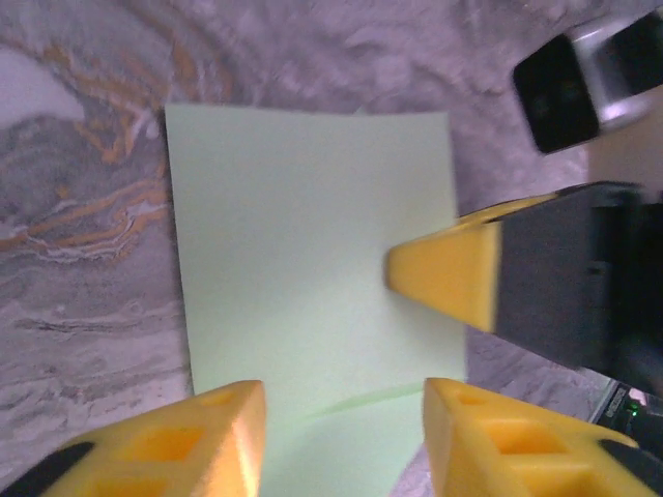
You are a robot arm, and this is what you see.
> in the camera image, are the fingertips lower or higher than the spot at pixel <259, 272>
lower
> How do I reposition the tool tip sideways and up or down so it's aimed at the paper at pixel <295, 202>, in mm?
left 16 mm; up 25 mm
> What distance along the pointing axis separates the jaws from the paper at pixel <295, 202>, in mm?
67 mm
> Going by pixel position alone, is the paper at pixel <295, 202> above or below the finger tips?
above
